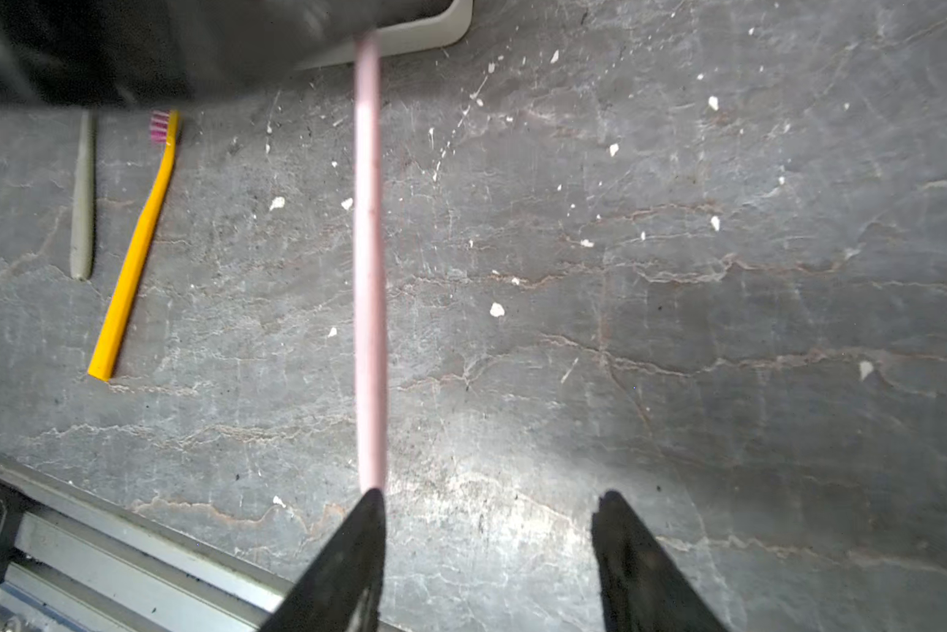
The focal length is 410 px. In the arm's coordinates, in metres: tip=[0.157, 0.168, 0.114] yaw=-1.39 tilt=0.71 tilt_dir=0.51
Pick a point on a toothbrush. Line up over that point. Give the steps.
Toothbrush: at (120, 298)
Going straight down, the gripper lands at: (559, 434)
Gap right in the image ≈ -0.289 m
Gap up in the image ≈ 0.069 m
Image right, in the arm's axes = (cos(yaw), sin(yaw)) = (cos(-1.39), sin(-1.39)) = (0.180, -0.984)
Image up, in the arm's axes = (-sin(yaw), cos(yaw)) = (0.984, 0.180)
Move = gap right × image right + gap up × image up = -0.289 × (0.180, -0.984) + 0.069 × (0.984, 0.180) = (0.016, 0.297) m
Goal = tip + move = (0.157, 0.168) + (0.016, 0.297) = (0.173, 0.465) m
Distance to move = √(0.016² + 0.297²) = 0.297 m
Lined up before moving (within 0.02 m)? 0.297 ≥ 0.02, so no
